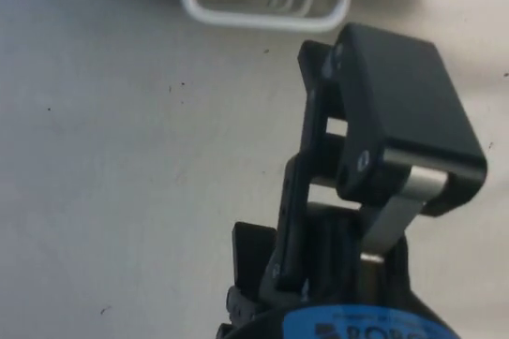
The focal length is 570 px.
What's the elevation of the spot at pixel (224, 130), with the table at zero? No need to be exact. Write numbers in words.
zero centimetres
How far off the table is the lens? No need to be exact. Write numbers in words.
fifty-four centimetres
